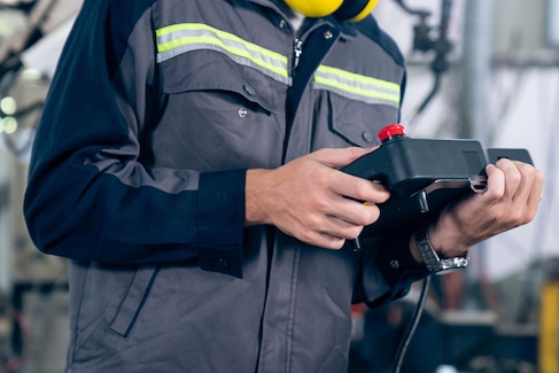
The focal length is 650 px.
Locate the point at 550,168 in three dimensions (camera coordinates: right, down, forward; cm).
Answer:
(183, -12, 430)

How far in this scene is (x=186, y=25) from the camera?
868mm

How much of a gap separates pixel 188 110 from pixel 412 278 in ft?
1.47

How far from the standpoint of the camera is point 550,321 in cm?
355

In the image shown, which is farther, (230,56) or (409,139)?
(230,56)

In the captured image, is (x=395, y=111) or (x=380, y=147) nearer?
(x=380, y=147)

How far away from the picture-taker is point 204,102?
0.87 metres

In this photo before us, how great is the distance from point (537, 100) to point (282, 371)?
13.0 feet

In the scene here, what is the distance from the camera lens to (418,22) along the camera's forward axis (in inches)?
81.4

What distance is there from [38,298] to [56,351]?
22 cm

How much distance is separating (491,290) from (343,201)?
383cm

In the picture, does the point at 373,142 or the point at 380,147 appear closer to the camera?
the point at 380,147

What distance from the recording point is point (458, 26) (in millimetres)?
4145

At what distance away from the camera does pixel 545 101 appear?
4.34 m

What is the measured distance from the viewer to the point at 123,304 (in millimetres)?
850

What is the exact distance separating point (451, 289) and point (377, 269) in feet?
9.20

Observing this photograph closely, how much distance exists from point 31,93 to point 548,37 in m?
3.38

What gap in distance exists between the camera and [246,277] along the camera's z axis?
88cm

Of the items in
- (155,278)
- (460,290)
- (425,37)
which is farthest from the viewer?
(460,290)

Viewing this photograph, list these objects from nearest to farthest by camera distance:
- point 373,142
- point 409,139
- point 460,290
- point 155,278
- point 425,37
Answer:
point 409,139 → point 155,278 → point 373,142 → point 425,37 → point 460,290

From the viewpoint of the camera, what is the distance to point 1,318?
3046 mm

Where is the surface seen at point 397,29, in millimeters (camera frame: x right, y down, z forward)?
(530, -705, 2883)

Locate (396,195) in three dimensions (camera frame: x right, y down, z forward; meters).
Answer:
(0.14, 0.01, 0.76)
